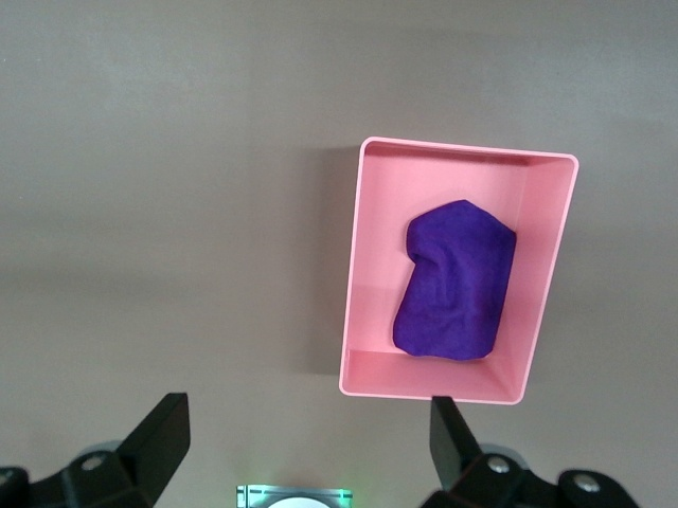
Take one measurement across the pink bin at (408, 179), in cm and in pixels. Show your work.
True span ≈ 25.7 cm
Edges: (349, 264), (549, 283)
Apparent span = √((549 − 349)² + (283 − 264)²) = 201 px
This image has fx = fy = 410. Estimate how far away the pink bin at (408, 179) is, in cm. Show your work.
Distance from the camera = focal length × true span / apparent span = 410 × 25.7 / 201 = 52.4 cm
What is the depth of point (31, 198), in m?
0.55
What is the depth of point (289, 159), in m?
0.54
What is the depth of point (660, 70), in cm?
51.5
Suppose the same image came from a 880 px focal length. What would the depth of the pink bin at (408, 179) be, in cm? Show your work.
Distance from the camera = focal length × true span / apparent span = 880 × 25.7 / 201 = 112.5 cm
